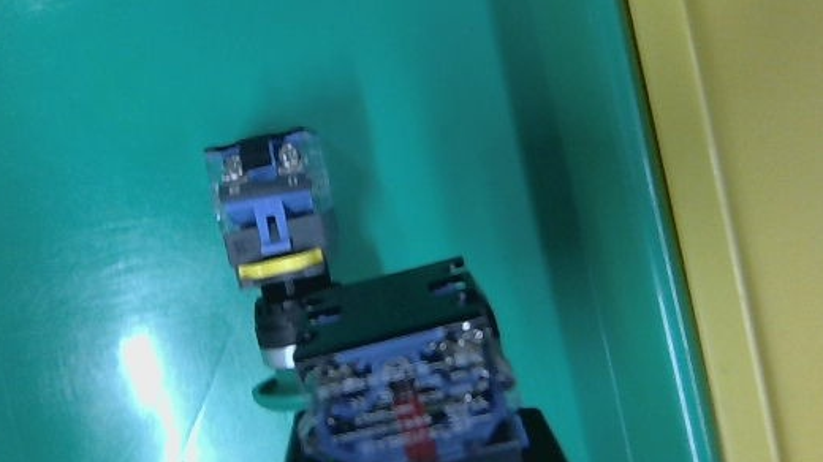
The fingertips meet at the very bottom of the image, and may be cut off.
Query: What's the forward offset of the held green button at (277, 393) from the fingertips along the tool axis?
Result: To be level with the held green button at (277, 393), the gripper must still advance 7 cm.
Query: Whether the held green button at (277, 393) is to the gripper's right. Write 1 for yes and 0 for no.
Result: 0
